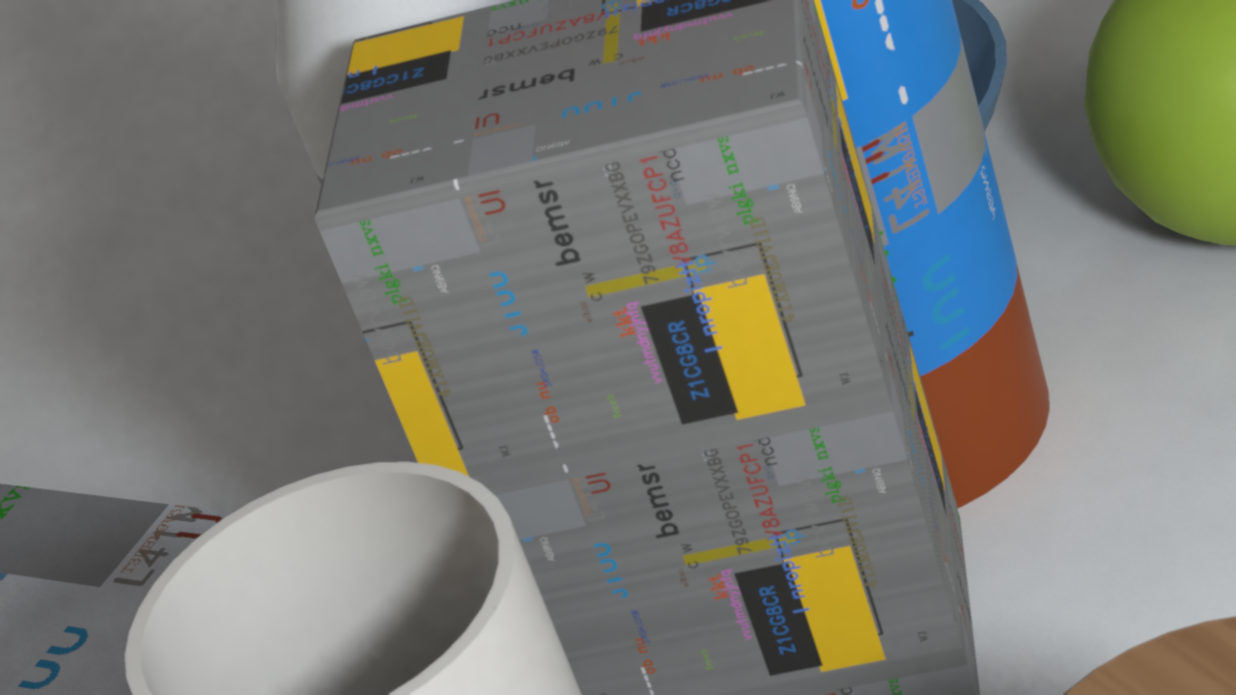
Operator: How far back from the lens is pixel (696,549)?
Robot: 54.8 centimeters
Operator: Distance between pixel (748,264) and pixel (13,267) please
Robot: 41.1 centimeters
Operator: Quick one: depth of pixel (1219,380)?
Robot: 64.1 centimeters
